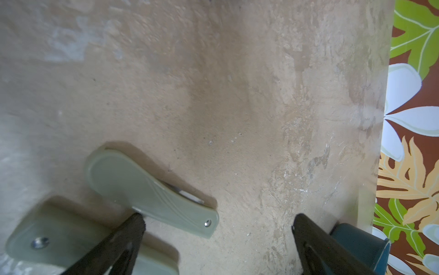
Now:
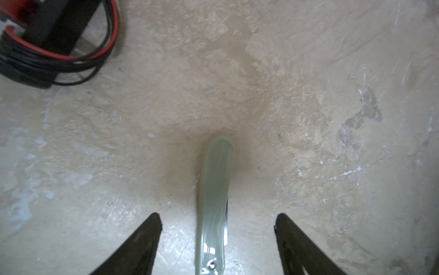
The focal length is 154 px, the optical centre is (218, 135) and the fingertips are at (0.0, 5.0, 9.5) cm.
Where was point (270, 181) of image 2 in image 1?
[271, 169]
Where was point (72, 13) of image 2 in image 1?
out of view
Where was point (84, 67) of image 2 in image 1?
out of view
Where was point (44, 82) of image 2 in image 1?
out of view
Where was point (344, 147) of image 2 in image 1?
[307, 173]
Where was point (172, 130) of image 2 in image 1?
[242, 87]
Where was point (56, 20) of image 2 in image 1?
out of view
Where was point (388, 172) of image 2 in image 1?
[314, 201]
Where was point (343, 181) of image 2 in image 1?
[298, 194]
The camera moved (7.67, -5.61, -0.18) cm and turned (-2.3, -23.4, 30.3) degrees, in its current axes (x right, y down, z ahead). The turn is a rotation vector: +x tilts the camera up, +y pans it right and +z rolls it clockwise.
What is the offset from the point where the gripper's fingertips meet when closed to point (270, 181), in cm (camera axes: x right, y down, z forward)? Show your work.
In image 1: (271, 169)
Lens distortion: small
With the camera's turn undone = (271, 169) rotated by (2.3, 23.4, -30.3) degrees = (368, 112)
Shift in x = 368 - 270 = 98 px
Pixels from centre = 368 - 218 = 150 px
Depth = (focal length · move right - pixels from centre · move ahead) / shift = (154 · 7.67 - 150 · (-0.18)) / 98 = (1181.18 - (-27)) / 98 = 1208.18 / 98 = 12.3 cm
Right of the camera ≈ 4.2 cm
Down from the camera ≈ 3.4 cm
Offset = (right, down, depth) - fingertips = (4.2, 3.4, 12.3) - (0.0, 5.0, 9.5) = (4.2, -1.6, 2.8) cm
Would closing now pinch that exact spot? no
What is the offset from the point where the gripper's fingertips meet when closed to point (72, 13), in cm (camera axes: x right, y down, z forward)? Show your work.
In image 1: out of view, so can't triangulate
Estimated depth ≈ 8.8 cm
Right of the camera ≈ -8.4 cm
Down from the camera ≈ -6.6 cm
Offset = (right, down, depth) - fingertips = (-8.4, -6.6, 8.8) - (0.0, 5.0, 9.5) = (-8.4, -11.6, -0.7) cm
Would closing now pinch that exact spot? no
